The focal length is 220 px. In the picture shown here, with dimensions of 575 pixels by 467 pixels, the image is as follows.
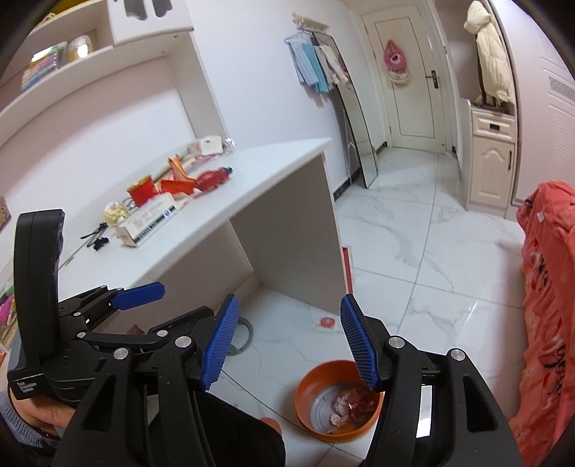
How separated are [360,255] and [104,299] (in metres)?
1.197

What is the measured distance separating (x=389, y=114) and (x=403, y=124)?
22.9cm

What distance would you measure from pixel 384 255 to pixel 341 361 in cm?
77.6

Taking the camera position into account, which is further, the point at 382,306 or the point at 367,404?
the point at 382,306

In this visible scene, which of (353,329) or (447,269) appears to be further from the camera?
(447,269)

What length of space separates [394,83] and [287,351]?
118.56 inches

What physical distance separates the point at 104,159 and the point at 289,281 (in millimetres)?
924

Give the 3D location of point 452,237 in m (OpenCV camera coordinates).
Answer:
(0.991, -0.034, 1.050)

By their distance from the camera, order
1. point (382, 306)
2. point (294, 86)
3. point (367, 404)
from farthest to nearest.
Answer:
point (294, 86), point (382, 306), point (367, 404)

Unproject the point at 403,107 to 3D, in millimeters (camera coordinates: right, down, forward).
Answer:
(1483, -1735, 2146)

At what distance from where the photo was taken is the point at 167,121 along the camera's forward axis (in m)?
0.686

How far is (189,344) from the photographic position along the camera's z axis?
0.243 feet

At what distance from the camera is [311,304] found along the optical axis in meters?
1.010

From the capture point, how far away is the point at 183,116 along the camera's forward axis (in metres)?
0.731

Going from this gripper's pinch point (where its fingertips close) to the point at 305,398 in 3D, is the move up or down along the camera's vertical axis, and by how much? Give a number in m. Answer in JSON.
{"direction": "down", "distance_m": 0.429}

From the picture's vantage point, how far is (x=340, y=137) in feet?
5.623

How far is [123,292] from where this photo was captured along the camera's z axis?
0.160m

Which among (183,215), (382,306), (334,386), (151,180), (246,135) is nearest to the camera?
(183,215)

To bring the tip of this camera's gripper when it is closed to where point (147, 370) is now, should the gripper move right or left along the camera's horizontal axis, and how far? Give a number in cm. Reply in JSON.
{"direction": "left", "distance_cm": 5.3}

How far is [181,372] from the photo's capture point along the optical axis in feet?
0.196

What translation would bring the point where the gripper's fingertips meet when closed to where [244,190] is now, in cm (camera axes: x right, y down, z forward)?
(-6.7, -12.1, 21.1)

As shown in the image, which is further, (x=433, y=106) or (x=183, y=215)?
(x=433, y=106)

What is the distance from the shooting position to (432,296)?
826mm

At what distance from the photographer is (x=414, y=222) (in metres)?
1.270

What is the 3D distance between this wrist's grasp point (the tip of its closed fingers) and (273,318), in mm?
945

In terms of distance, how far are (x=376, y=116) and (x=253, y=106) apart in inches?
81.87

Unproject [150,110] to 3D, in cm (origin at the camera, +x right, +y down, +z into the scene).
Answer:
(-52.2, -50.8, 61.5)
